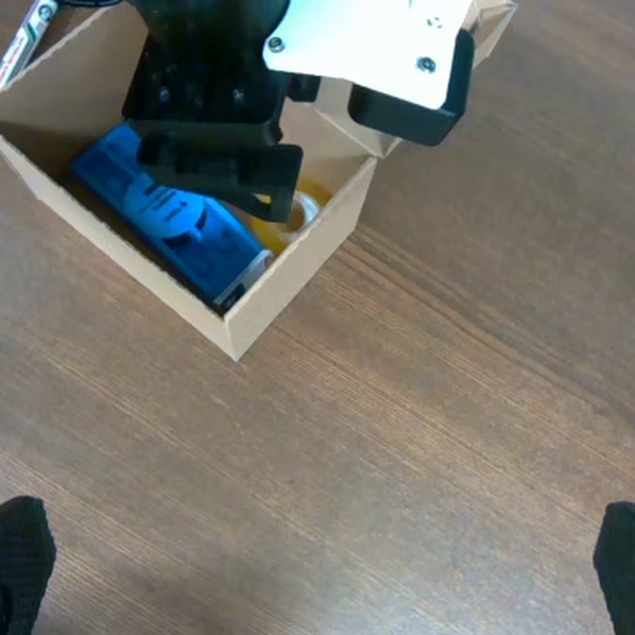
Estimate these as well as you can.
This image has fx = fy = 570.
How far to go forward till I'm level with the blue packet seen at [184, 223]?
31.0 centimeters

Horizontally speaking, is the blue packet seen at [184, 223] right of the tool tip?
nope

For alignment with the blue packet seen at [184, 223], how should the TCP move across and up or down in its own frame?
9.9 centimeters to the left, 3.4 centimeters down

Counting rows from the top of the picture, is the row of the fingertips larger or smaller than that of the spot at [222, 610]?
smaller

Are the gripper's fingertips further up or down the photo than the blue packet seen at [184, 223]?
down

